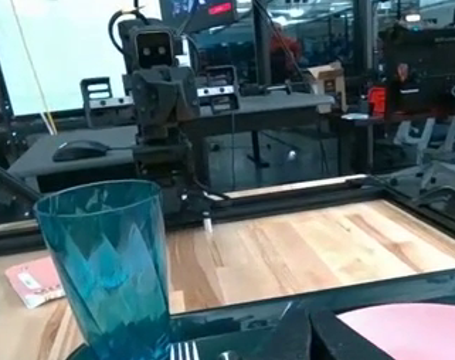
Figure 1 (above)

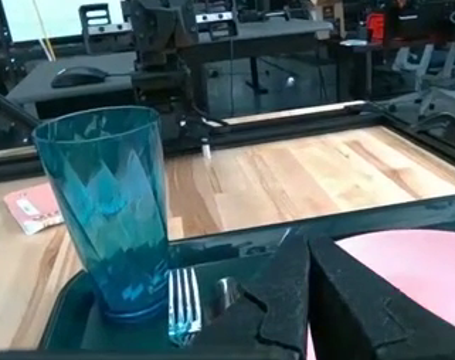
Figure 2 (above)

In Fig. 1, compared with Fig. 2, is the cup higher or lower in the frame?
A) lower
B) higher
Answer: A
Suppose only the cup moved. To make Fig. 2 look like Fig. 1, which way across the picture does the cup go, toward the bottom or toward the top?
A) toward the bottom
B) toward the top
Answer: A
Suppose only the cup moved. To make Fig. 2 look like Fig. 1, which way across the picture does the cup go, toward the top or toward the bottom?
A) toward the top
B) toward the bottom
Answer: B
